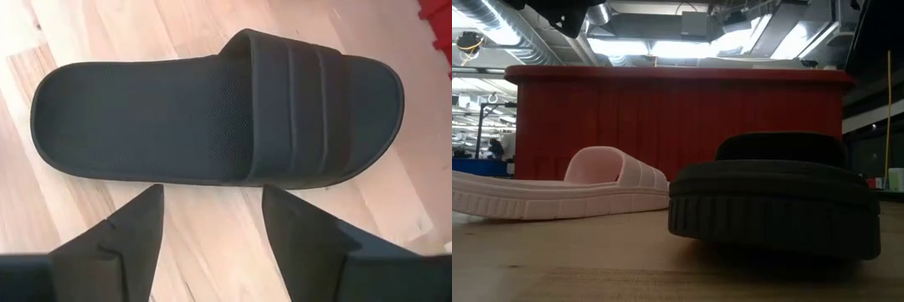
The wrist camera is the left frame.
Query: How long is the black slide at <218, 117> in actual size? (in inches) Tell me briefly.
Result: Somewhere around 10.3 inches.
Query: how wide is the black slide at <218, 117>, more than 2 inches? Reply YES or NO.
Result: YES
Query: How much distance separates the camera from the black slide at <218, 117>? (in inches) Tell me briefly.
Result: Its depth is about 7.5 inches.
